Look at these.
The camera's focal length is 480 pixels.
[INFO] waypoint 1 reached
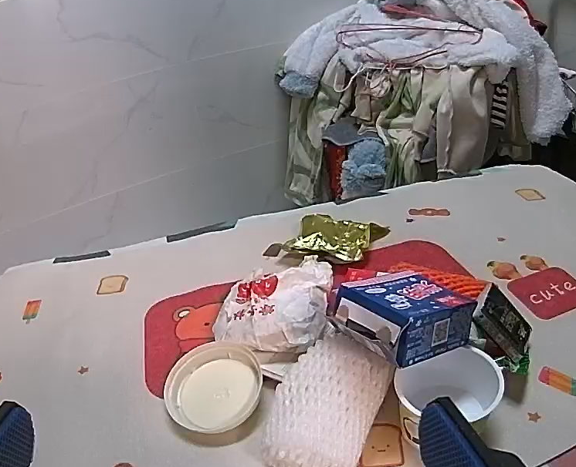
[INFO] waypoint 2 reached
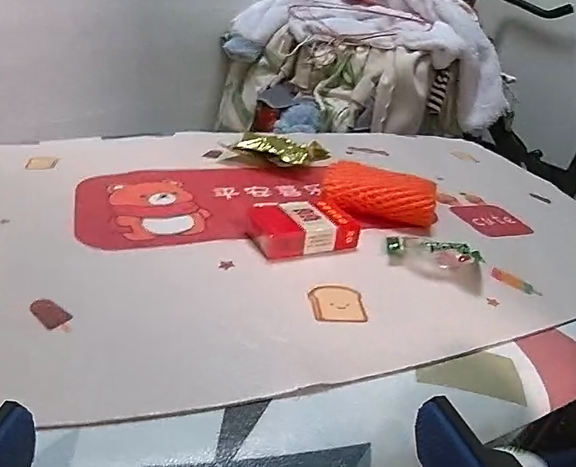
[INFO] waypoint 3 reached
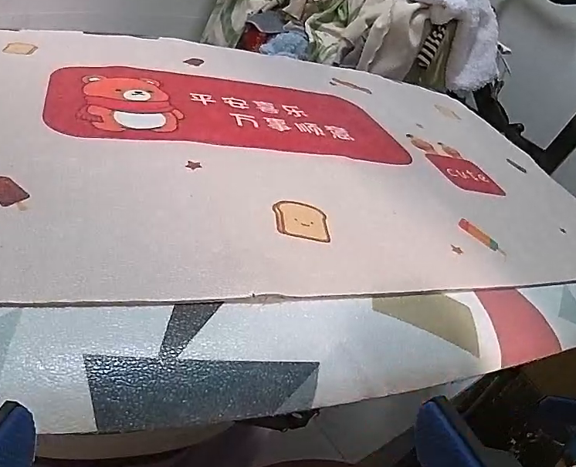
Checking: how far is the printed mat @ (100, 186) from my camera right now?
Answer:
0.303 m
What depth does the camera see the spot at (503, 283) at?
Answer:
0.371 m
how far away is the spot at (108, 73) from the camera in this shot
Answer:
0.473 m
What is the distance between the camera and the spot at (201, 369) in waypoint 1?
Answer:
0.428 m
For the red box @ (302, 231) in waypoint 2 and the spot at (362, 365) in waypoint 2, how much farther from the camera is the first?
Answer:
0.103 m
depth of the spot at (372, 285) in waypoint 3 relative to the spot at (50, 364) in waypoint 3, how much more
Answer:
0.119 m
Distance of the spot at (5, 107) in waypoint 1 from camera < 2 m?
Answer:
Yes
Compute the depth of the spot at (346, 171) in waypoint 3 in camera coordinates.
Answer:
0.439 m
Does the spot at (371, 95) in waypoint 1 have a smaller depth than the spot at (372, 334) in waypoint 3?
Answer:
No
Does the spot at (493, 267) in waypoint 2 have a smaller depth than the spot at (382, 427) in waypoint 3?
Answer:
Yes
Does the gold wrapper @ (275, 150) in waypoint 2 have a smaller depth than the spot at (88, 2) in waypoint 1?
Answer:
Yes
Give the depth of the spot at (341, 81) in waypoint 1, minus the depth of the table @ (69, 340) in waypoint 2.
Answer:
0.960 m
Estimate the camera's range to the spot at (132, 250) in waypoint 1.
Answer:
0.701 m
